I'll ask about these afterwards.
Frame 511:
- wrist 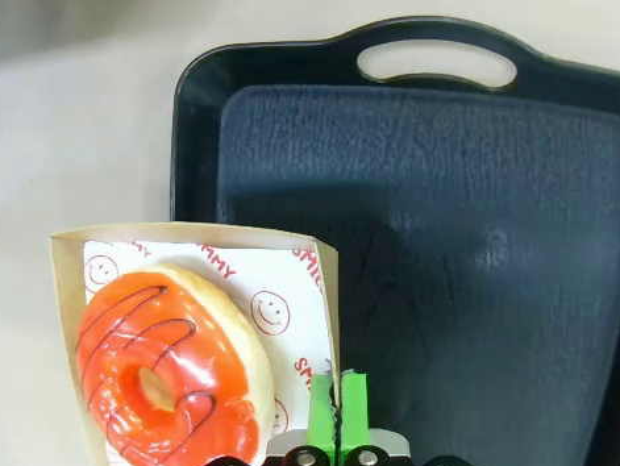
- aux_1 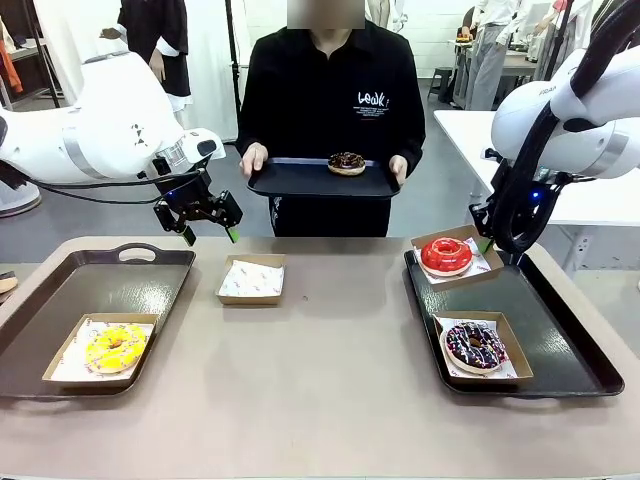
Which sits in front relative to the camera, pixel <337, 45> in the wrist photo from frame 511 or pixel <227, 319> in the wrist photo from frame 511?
Going with pixel <227, 319> in the wrist photo from frame 511.
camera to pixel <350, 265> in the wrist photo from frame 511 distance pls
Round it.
Pixel <350, 265> in the wrist photo from frame 511 sits about 11 in away.
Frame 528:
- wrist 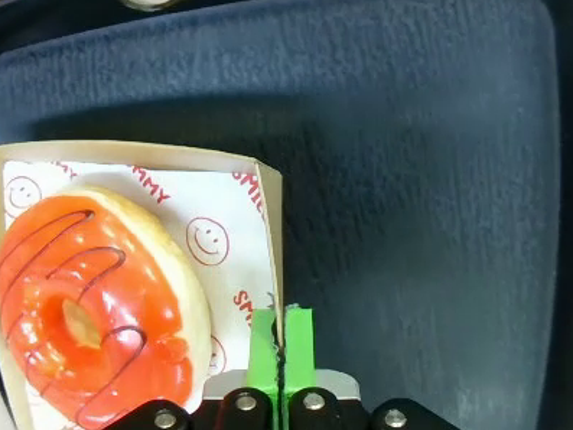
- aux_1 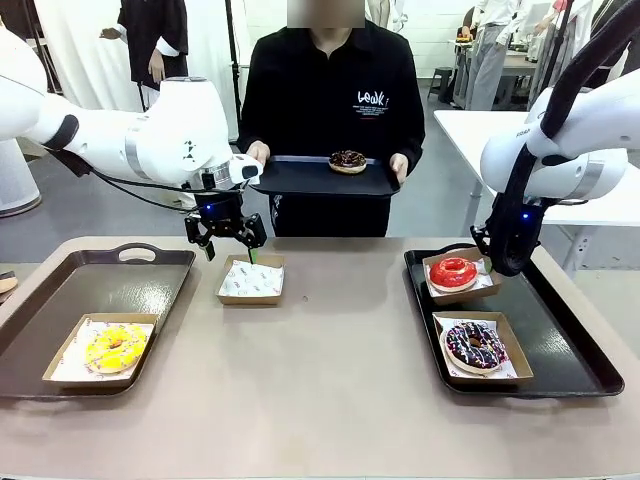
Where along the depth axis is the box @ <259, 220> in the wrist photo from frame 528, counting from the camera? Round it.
Approximately 6 in.
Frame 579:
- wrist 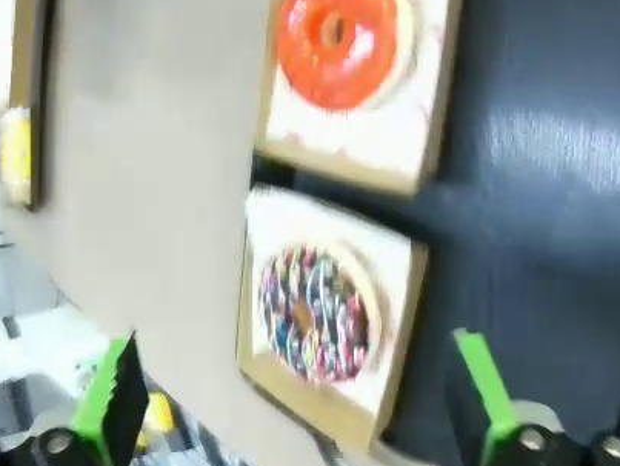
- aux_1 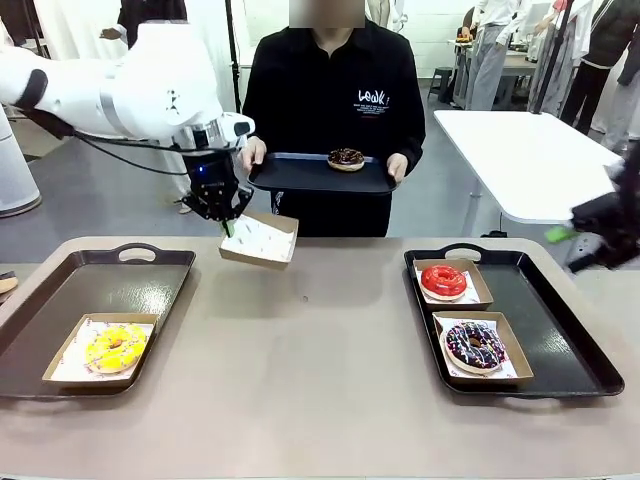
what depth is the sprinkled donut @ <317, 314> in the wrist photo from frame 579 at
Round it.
The camera is 13 in from the sprinkled donut @ <317, 314> in the wrist photo from frame 579.
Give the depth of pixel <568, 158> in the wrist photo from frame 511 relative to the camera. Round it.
9 in from the camera.
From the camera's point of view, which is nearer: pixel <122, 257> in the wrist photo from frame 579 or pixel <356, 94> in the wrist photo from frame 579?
Going with pixel <356, 94> in the wrist photo from frame 579.
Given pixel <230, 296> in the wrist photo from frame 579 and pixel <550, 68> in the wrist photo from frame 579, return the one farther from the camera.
Pixel <230, 296> in the wrist photo from frame 579 lies farther out.
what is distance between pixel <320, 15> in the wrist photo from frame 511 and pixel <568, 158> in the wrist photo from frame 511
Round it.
My estimate is 6 in.
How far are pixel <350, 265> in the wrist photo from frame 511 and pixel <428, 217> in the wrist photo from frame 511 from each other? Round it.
I'd say 2 in.
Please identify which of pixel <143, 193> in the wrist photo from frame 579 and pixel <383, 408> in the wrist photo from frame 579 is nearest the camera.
Pixel <383, 408> in the wrist photo from frame 579 is nearer the lens.
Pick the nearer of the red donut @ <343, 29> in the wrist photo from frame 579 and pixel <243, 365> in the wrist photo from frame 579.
Closer: the red donut @ <343, 29> in the wrist photo from frame 579
